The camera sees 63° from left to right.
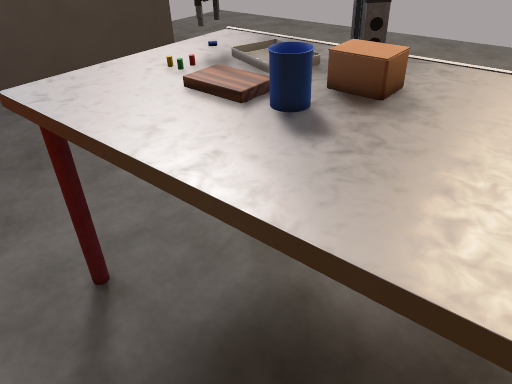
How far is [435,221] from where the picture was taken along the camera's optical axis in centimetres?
68.2

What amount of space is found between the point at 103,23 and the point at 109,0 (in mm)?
232

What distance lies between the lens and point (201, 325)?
1507mm

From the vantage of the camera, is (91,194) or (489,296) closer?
(489,296)

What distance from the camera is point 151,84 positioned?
1306 millimetres

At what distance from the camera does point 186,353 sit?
4.631 feet

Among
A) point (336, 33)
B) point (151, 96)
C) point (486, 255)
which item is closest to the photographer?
point (486, 255)

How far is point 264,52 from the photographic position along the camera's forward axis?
61.54 inches

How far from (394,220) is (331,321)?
91.8 cm

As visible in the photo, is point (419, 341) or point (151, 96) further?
point (419, 341)

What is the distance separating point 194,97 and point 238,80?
136 mm

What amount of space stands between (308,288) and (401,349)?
40.0cm

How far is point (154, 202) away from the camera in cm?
217.9

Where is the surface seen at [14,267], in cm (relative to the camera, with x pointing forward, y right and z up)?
(179.7, -104.3, -32.6)

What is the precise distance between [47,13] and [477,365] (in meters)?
4.20

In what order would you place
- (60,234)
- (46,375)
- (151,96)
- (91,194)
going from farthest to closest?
(91,194)
(60,234)
(46,375)
(151,96)

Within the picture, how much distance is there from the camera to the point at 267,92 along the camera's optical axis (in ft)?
3.98

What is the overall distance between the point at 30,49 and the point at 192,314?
336.8 centimetres

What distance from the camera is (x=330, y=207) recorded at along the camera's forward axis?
0.72 meters

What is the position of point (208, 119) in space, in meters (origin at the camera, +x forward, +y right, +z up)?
(1.062, -0.121, 0.185)

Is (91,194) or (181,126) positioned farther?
(91,194)

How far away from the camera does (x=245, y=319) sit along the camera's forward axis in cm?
152.3

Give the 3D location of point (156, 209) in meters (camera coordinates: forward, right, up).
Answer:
(2.125, -0.508, -0.089)
